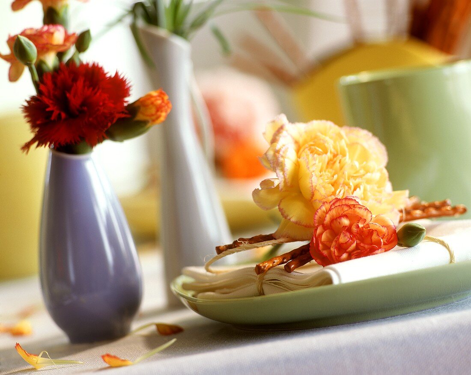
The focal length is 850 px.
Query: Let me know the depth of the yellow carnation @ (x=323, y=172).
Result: 44.7 centimeters
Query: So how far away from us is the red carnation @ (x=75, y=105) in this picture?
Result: 46.7 centimeters
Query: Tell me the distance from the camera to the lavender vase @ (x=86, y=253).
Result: 50.1 centimeters
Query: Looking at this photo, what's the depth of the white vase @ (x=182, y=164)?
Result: 59.6 centimeters
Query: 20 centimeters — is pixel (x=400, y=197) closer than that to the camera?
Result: no
